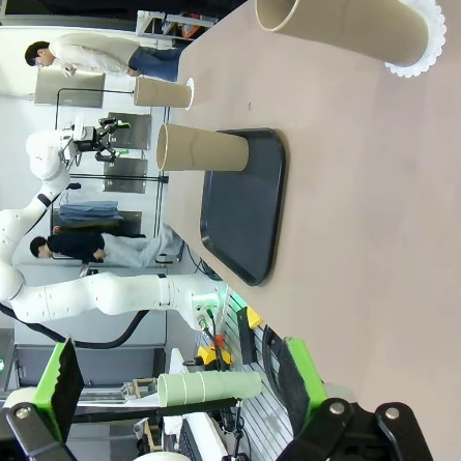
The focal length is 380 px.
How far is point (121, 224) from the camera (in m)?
4.45
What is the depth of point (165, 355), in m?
5.04
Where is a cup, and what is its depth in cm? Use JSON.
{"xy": [184, 148], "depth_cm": 62.3}
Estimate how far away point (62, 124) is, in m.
4.04
